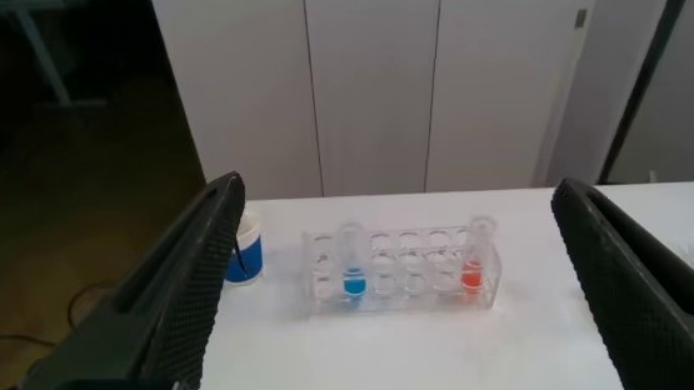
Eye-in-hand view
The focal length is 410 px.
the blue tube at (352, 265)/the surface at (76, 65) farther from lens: surface at (76, 65)
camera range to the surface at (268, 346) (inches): 19
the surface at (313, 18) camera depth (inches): 47
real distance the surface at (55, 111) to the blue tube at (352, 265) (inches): 132
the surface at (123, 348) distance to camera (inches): 3
